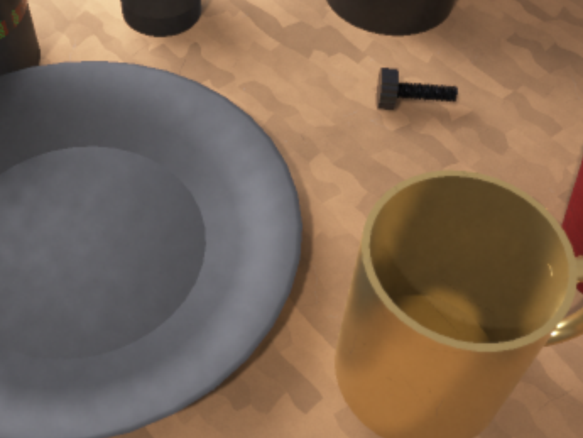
Operator: Along the viewing direction, how far away is the mug located at [463, 290] in inches? Round it. Write numbers in words.
Robot: fifteen inches
Operator: the depth at the bolt located at [411, 92] in inches? Round it. Write numbers in words.
Robot: eighteen inches
Operator: Distance of the plate located at [65, 254] from the lens in inches? Round it. Write numbers in words.
Robot: sixteen inches
Operator: What's the camera's distance to point [262, 355] in inches? Round it. Write numbers in words.
Robot: fifteen inches
Operator: Which lies at a shorter distance from the camera: point [0, 186] or point [440, 393]?
Robot: point [440, 393]
Operator: Out of point [146, 399] and point [230, 134], which is closer in?
Robot: point [146, 399]
Operator: So how far away from us is point [546, 254] in this picture in inches? Round it. Write numbers in words.
Robot: twelve inches
